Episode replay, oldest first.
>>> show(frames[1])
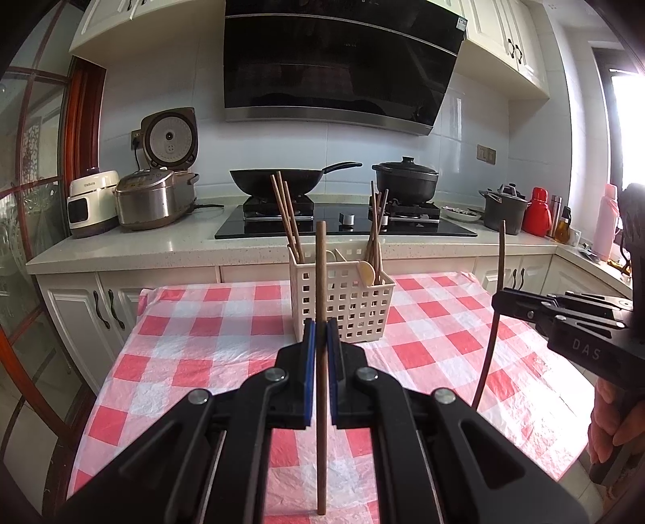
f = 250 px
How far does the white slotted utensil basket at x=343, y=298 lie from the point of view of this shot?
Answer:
Approximately 34.6 centimeters.
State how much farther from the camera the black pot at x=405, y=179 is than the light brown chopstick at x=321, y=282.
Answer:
62.8 centimeters behind.
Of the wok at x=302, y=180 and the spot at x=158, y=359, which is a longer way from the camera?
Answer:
the wok at x=302, y=180
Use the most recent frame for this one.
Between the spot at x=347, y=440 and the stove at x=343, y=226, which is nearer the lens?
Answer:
Going with the spot at x=347, y=440.
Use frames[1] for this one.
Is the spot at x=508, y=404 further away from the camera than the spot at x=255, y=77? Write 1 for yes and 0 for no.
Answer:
0
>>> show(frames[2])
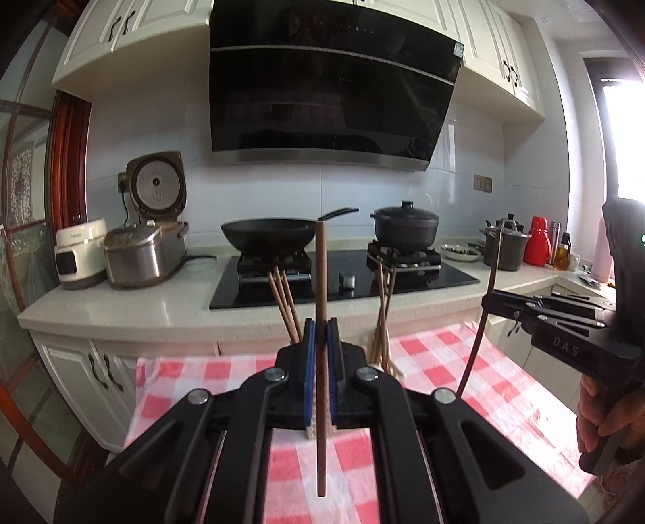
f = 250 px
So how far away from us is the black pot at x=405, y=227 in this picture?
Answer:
It's 75.6 centimeters away.
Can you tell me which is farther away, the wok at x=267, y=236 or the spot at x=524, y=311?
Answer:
The wok at x=267, y=236 is further away.
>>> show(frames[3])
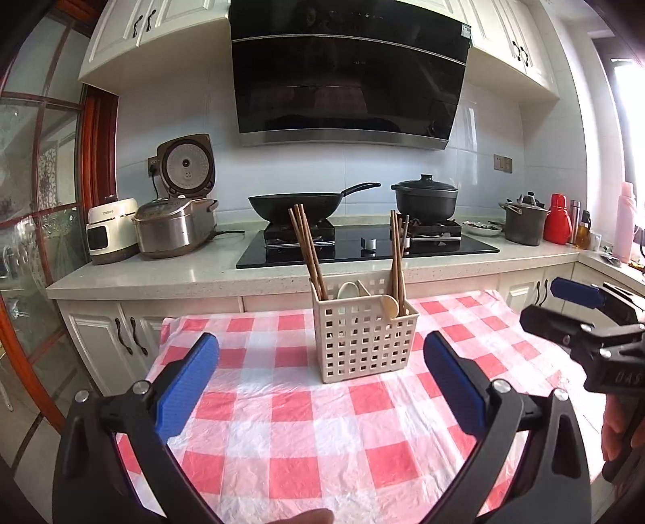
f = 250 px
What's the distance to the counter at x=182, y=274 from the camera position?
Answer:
Its depth is about 56.7 centimeters.
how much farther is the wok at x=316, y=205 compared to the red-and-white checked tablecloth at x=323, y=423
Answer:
42.6 centimeters.
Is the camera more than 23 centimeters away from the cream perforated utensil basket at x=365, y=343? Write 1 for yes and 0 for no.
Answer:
1
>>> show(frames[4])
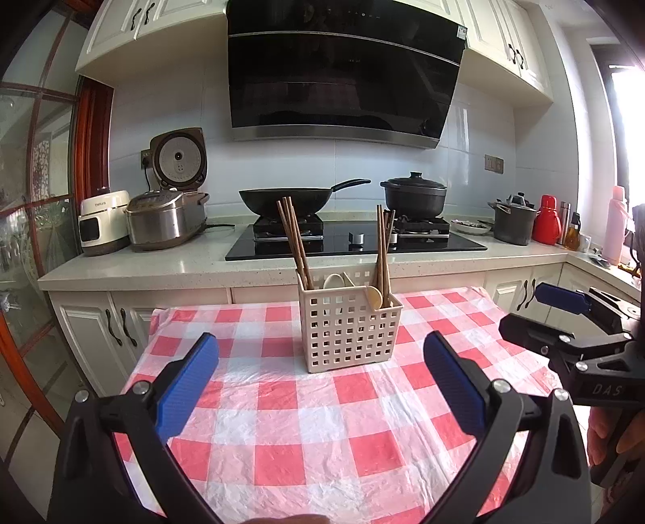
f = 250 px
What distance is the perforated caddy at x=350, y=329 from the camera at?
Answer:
About 35.2 centimeters from the camera.
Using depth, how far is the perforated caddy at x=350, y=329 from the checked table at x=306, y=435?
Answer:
Approximately 16.4 centimeters.
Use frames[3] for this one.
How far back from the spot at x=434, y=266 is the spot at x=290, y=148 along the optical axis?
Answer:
42.7 centimeters farther.
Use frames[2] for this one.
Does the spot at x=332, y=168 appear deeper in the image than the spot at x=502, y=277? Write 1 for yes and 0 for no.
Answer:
1
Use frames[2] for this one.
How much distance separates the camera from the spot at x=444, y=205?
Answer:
Looks like 119.7 centimeters.
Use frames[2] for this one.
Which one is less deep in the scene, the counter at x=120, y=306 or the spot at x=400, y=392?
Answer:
The spot at x=400, y=392 sits closer.
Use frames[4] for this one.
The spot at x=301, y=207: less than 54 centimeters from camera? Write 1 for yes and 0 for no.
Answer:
0
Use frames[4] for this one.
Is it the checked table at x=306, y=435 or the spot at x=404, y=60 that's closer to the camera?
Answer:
The closer one is the checked table at x=306, y=435.
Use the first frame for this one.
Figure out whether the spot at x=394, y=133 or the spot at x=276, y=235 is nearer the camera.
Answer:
The spot at x=276, y=235 sits closer.
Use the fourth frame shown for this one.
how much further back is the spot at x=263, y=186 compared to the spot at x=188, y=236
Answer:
Something like 28.2 centimeters.
